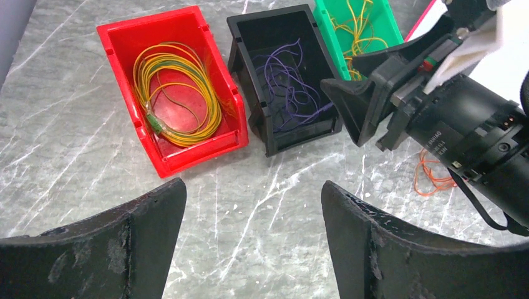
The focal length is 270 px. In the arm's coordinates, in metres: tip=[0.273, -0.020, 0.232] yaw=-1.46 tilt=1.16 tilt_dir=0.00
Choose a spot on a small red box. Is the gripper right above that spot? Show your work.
Small red box: pixel (179, 25)
Going straight down, the gripper lands at: (218, 206)
Gap right in the image ~ -0.066 m
Gap up in the image ~ 0.218 m
Image right, in the arm's axes = (cos(yaw), sin(yaw)) = (cos(-1.46), sin(-1.46)) = (0.111, -0.994)
Image up, in the arm's axes = (-sin(yaw), cos(yaw)) = (0.994, 0.111)
Move = gap right * image right + gap up * image up = -0.066 * (0.111, -0.994) + 0.218 * (0.994, 0.111) = (0.209, 0.090) m
Goal = tip + move = (0.273, -0.020) + (0.209, 0.090) = (0.482, 0.070) m
Distance to move = sqrt(0.209**2 + 0.090**2) = 0.228 m
Lined up (within 0.02 m)? 0.228 >= 0.02, so no
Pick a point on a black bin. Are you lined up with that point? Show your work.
Black bin: pixel (269, 29)
Going straight down, the gripper lands at: (218, 206)
Gap right in the image ~ 0.053 m
Gap up in the image ~ 0.244 m
Image right, in the arm's axes = (cos(yaw), sin(yaw)) = (cos(-1.46), sin(-1.46)) = (0.111, -0.994)
Image up, in the arm's axes = (-sin(yaw), cos(yaw)) = (0.994, 0.111)
Move = gap right * image right + gap up * image up = 0.053 * (0.111, -0.994) + 0.244 * (0.994, 0.111) = (0.248, -0.026) m
Goal = tip + move = (0.273, -0.020) + (0.248, -0.026) = (0.521, -0.046) m
Distance to move = sqrt(0.248**2 + (-0.026)**2) = 0.249 m
Lined up (within 0.02 m)? 0.249 >= 0.02, so no
